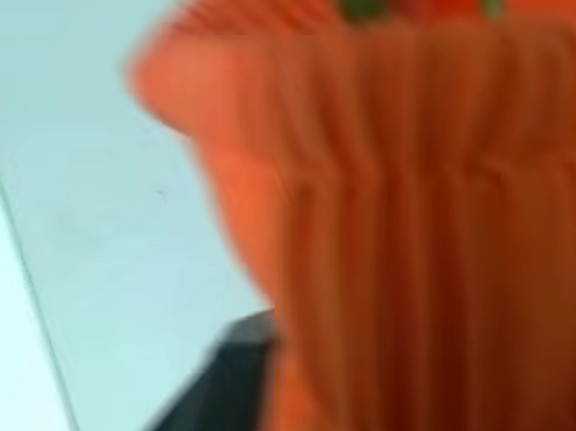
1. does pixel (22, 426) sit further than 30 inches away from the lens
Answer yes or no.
No.
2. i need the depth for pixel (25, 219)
0.315 metres.
